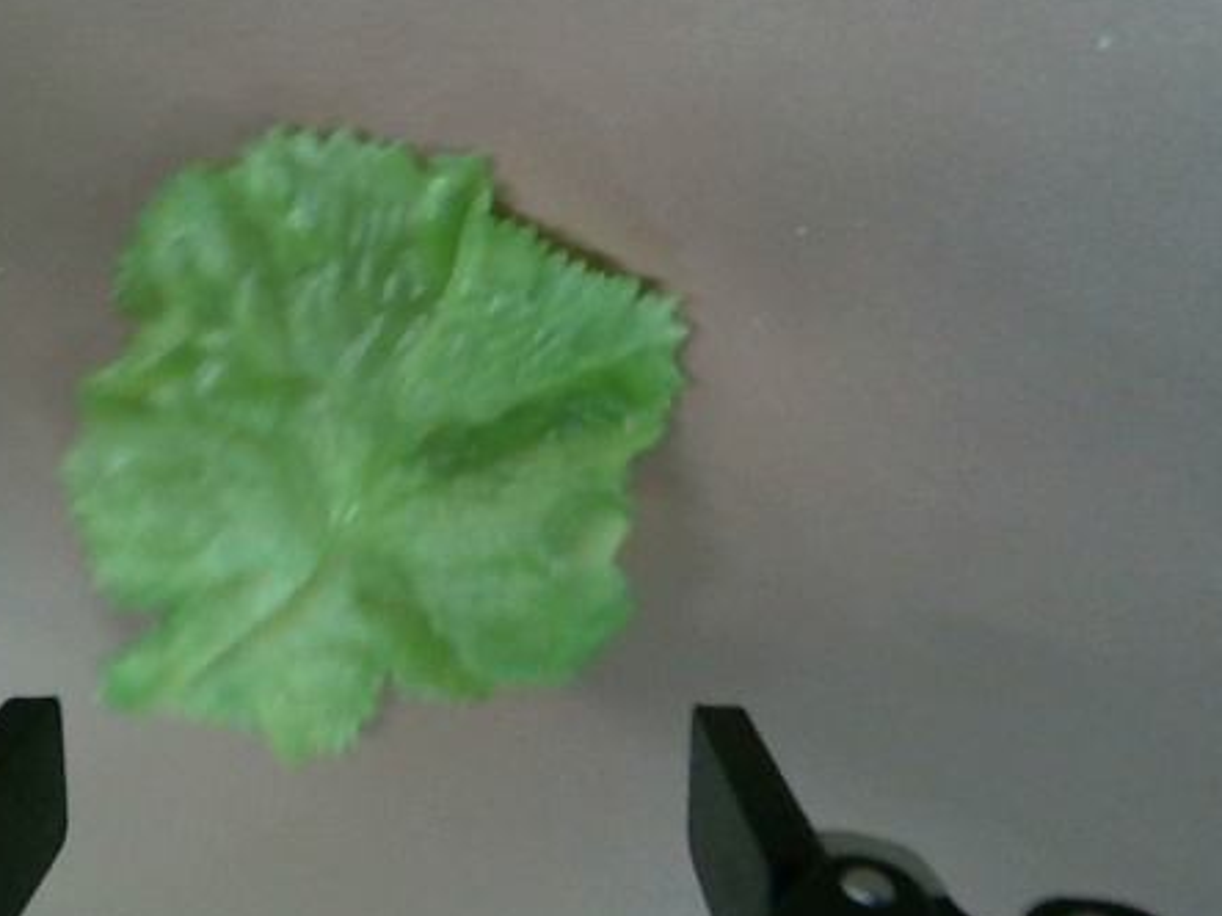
With the gripper fingers opening to 5.2 centimeters, is the lettuce leaf too wide to fit between them? (Y/N)

Y.

Should the lettuce leaf be moved right or left so that it lands in the horizontal middle of the photo?

Right.

